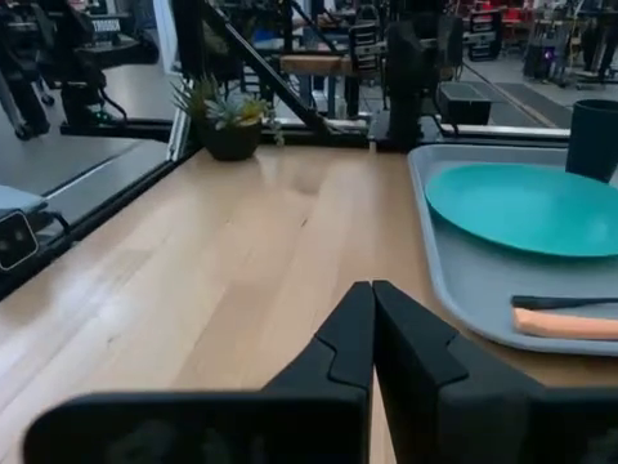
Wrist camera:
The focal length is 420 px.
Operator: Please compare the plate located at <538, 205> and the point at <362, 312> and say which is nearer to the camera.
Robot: point at <362, 312>
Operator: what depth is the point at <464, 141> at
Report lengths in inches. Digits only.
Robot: 27.9
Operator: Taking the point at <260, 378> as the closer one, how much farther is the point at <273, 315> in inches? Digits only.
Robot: 2.3
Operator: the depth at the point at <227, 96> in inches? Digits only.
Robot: 26.1
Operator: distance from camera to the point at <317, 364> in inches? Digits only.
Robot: 2.5
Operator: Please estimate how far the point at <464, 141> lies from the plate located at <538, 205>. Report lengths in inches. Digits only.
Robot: 9.6
